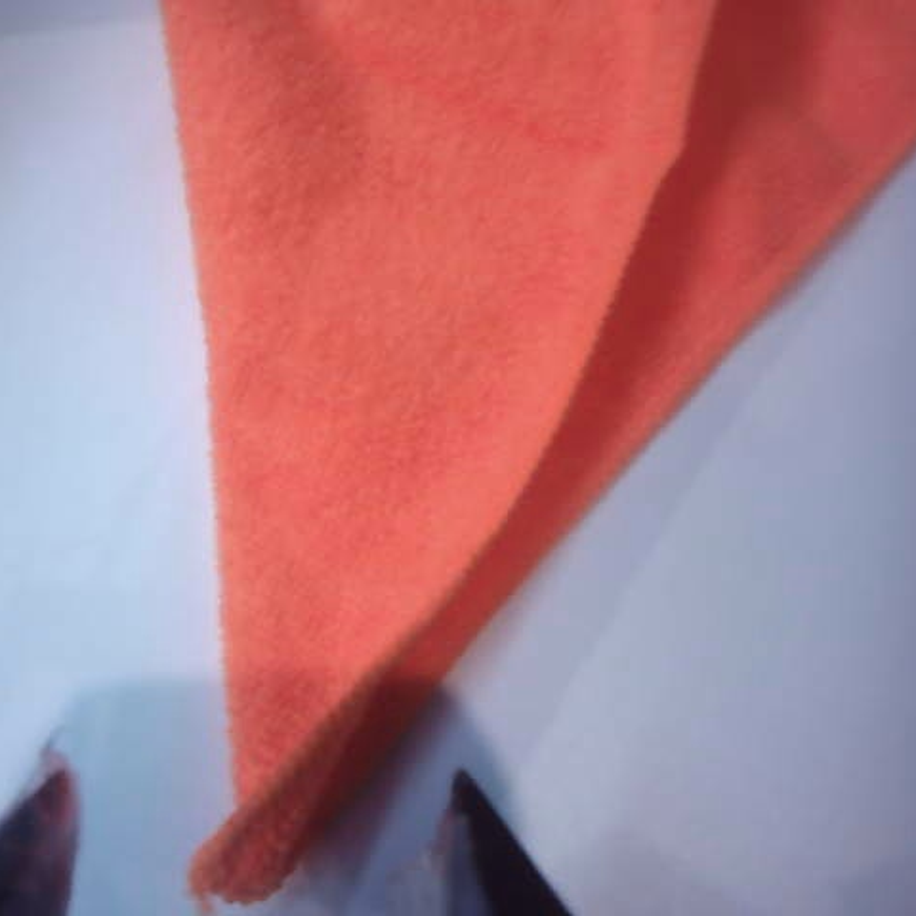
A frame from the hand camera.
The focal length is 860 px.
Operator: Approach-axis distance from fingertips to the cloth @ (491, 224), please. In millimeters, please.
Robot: 109 mm
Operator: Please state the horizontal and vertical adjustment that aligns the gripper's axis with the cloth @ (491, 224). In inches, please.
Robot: 1.5 in to the right and 1.4 in up
